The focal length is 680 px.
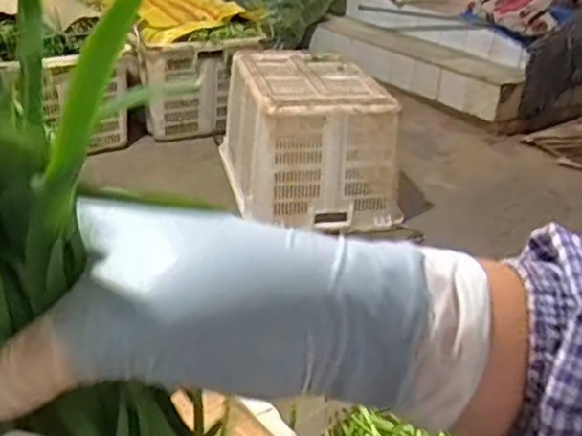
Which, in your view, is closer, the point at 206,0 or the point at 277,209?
the point at 277,209

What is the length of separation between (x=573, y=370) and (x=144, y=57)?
206.1cm

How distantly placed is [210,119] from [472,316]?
211.1cm

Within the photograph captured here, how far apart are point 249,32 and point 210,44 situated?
0.144m

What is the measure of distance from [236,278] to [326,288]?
0.028 meters

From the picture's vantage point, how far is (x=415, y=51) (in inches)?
109.71

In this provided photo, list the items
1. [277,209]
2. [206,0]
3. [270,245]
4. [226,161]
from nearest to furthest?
[270,245] < [277,209] < [226,161] < [206,0]

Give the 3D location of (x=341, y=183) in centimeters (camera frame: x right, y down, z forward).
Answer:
(12.8, -8.9, 173.9)

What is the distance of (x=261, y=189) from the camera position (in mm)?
1750

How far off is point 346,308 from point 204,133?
213.7 centimetres

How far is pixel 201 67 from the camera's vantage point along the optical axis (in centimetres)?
215.8

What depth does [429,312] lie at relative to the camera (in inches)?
8.52

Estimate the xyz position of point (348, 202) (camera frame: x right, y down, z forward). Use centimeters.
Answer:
(15.1, -4.1, 177.8)

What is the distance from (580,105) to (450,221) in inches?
42.84

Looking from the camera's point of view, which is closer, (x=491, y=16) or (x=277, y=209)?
(x=277, y=209)

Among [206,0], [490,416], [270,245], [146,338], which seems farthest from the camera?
[206,0]

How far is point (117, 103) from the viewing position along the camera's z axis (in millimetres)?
2139

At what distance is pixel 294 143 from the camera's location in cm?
169.3

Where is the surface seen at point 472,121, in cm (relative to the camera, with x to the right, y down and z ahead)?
(68.2, -36.2, 258.0)

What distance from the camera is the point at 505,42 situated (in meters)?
2.453

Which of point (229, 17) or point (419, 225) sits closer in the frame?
point (419, 225)

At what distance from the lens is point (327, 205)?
1.760 meters

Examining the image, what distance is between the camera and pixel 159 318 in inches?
7.41
